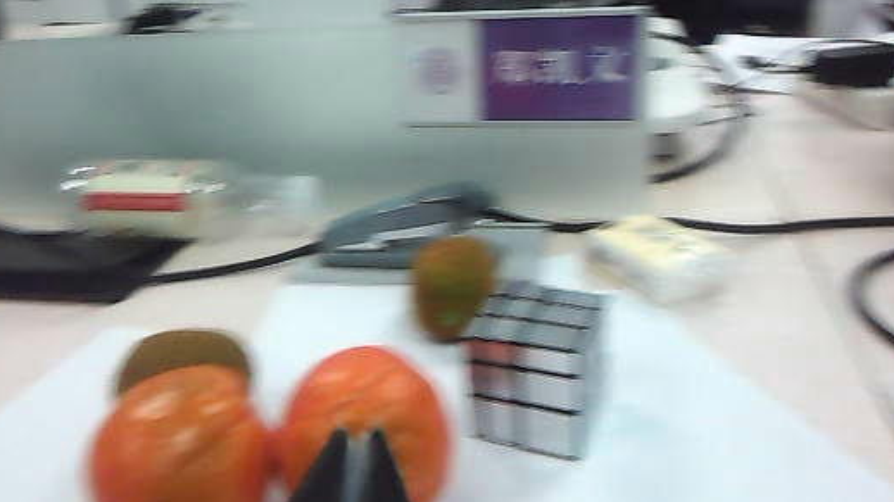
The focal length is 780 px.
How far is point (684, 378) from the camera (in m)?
0.421
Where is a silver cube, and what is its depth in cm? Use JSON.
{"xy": [541, 366], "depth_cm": 36.4}
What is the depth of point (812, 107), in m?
0.842
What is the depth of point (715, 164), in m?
0.714
